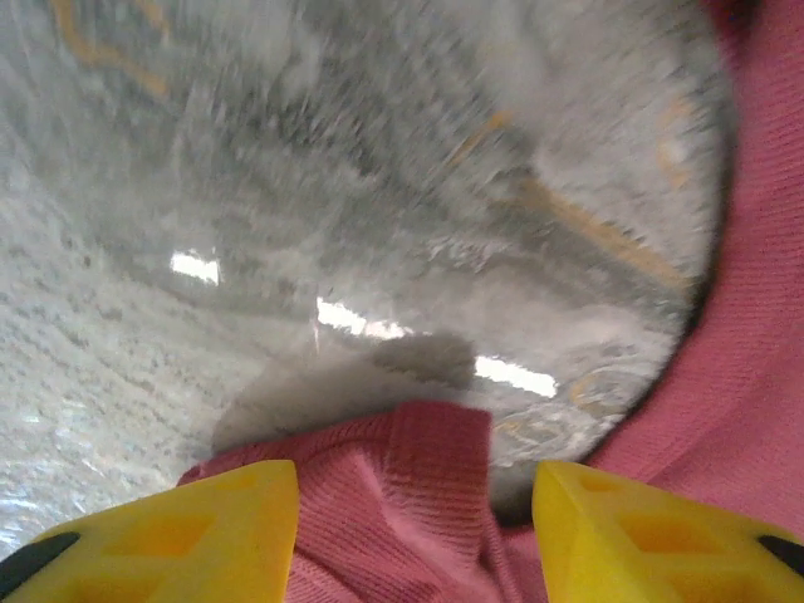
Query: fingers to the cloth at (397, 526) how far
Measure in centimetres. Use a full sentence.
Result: The cloth at (397, 526) is located 1.3 cm from the end effector's fingertips.
